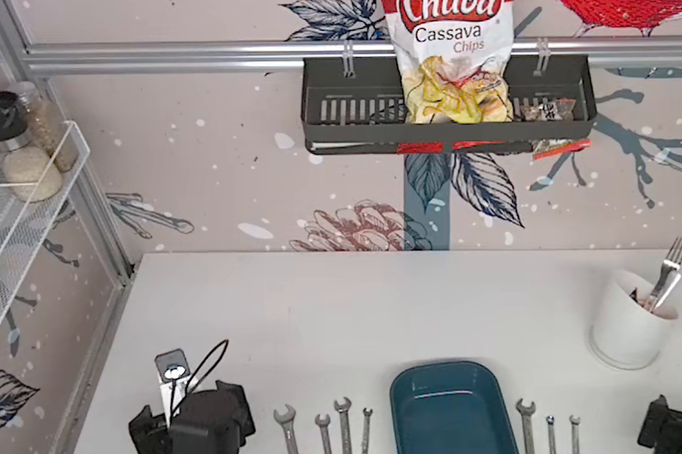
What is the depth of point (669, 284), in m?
1.037
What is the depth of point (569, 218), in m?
1.233
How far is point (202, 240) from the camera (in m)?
1.247
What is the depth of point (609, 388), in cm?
106.4
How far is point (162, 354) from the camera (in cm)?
72.0
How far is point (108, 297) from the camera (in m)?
1.259
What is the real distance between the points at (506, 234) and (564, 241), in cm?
11.1
